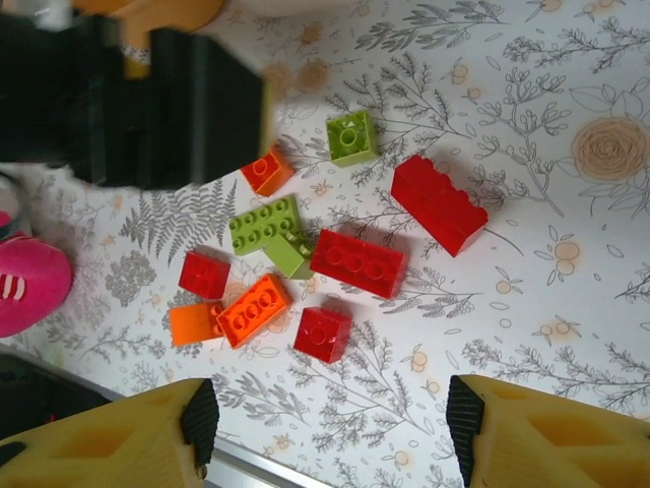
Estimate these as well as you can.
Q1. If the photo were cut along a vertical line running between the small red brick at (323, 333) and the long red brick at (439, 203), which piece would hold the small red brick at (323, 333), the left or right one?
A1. Left.

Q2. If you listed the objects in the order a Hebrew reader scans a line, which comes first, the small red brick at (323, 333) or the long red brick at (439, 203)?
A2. The long red brick.

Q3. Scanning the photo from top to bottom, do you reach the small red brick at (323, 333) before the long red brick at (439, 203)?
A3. No.

